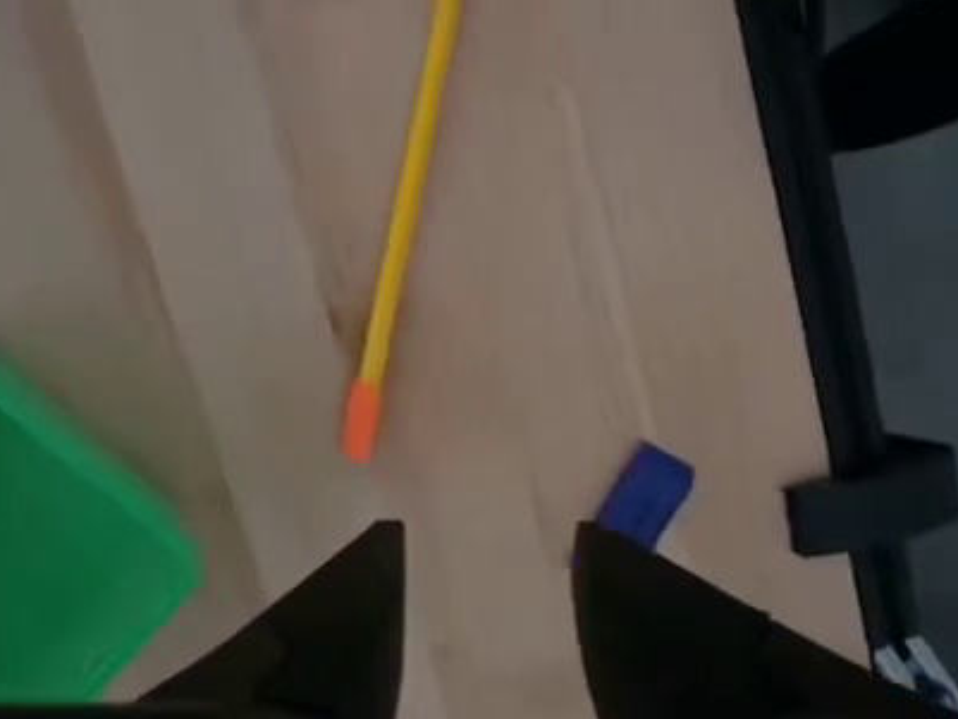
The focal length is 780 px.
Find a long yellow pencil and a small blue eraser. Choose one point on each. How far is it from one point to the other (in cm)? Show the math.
Long yellow pencil: pixel (361, 421), depth ≈ 24.1 cm
Small blue eraser: pixel (653, 486), depth ≈ 25.6 cm
Offset in the image plane ≈ 9.7 cm
Depth offset = 25.6 - 24.1 = 1.5 cm
Total distance = sqrt(offset in the image plane^2 + depth offset^2) = sqrt(9.7^2 + 1.5^2) = 9.8 cm
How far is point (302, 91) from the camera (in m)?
0.23
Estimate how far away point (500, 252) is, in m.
0.25
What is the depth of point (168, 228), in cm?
23.5
